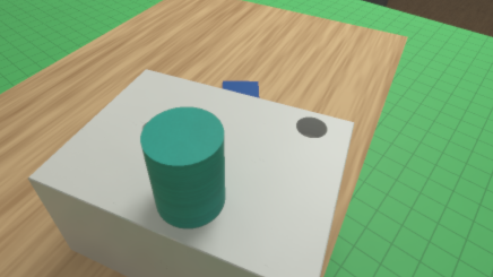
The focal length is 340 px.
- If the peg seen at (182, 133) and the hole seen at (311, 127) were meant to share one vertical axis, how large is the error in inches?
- 3 inches.
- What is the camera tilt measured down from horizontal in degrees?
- 45 degrees.
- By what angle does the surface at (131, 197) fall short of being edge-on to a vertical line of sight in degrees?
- 90 degrees.
